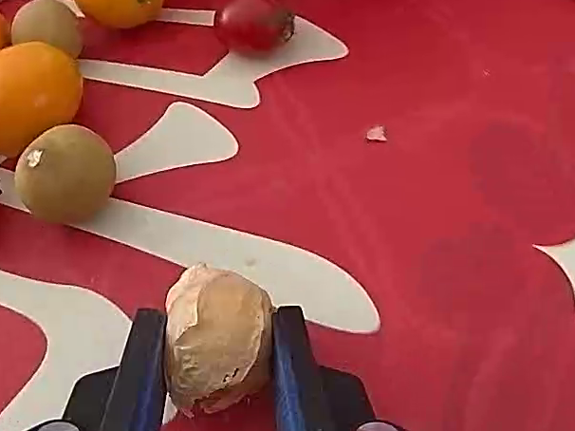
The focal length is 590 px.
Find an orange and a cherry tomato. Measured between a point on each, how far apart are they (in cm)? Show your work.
Orange: pixel (26, 88), depth: about 14.6 cm
Cherry tomato: pixel (252, 24), depth: about 15.8 cm
Offset in the image plane: about 6.3 cm
Depth offset = 15.8 - 14.6 = 1.2 cm
Distance = sqrt(offset in the image plane^2 + depth offset^2) = sqrt(6.3^2 + 1.2^2) = 6.4 cm
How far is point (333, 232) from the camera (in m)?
0.132
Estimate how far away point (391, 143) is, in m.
0.143
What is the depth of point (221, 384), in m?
0.102
